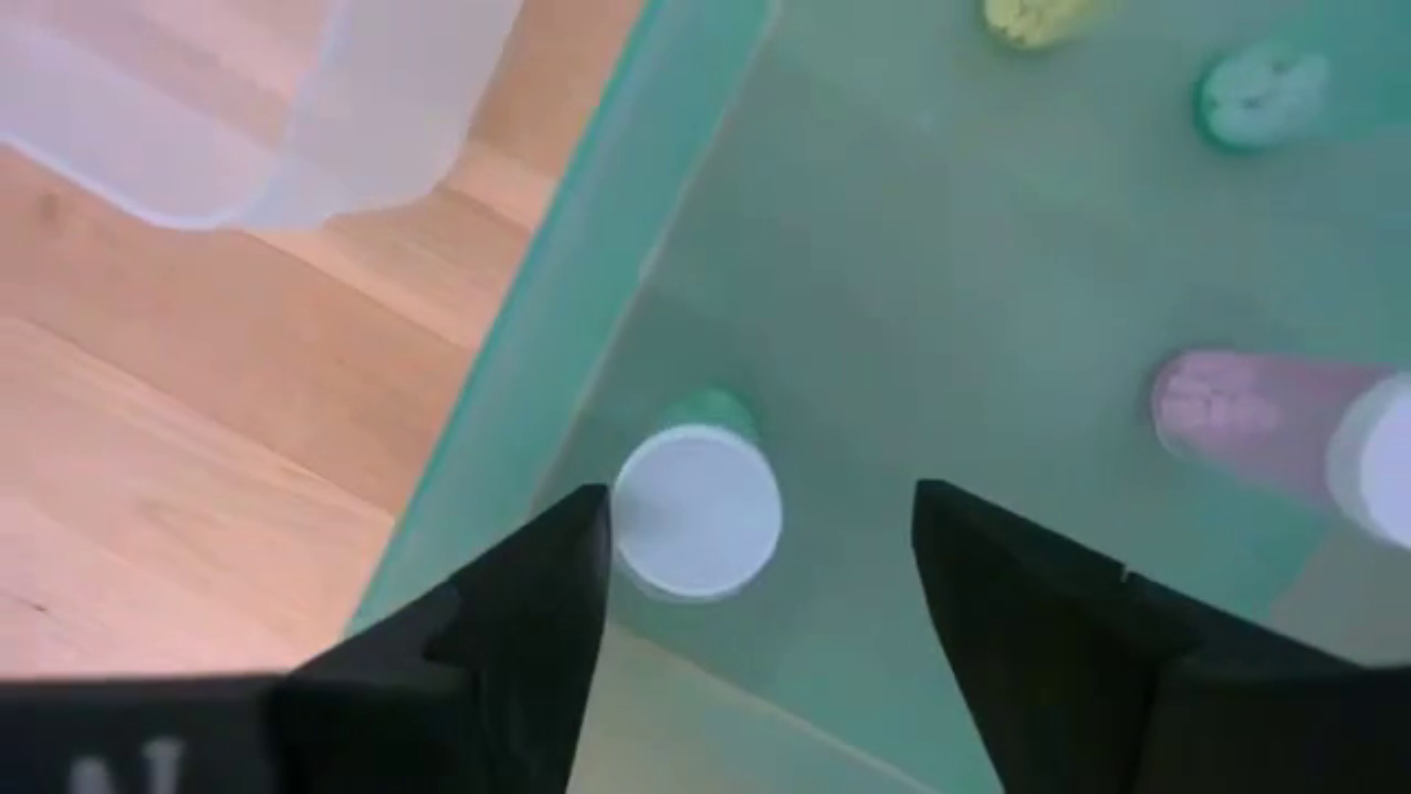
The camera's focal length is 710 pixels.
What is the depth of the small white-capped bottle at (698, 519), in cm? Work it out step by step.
Actual size ~ 2.7 cm
Edge pixels: (659, 426), (729, 593)
Size in pixels = sqrt((729 - 659)**2 + (593 - 426)**2) = 181 px
Distance from the camera = focal length * actual size / size in pixels = 710 * 2.7 / 181 = 10.6 cm
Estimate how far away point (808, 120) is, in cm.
16.3
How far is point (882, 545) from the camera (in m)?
0.177
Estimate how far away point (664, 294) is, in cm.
17.2
